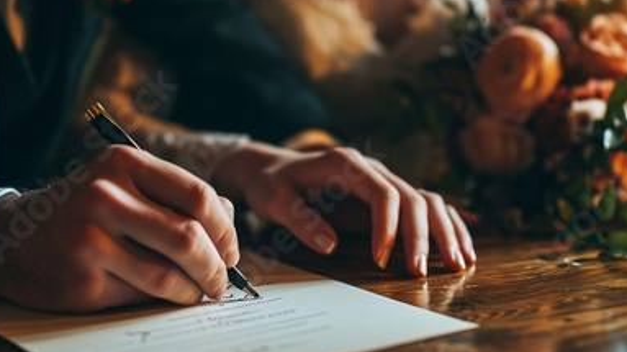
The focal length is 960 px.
The physical length of the black fountain pen at [125, 139] comes to roughly 6 inches.
Relative to the camera, the white paper document at [212, 334] sits at a depth of 18 inches.
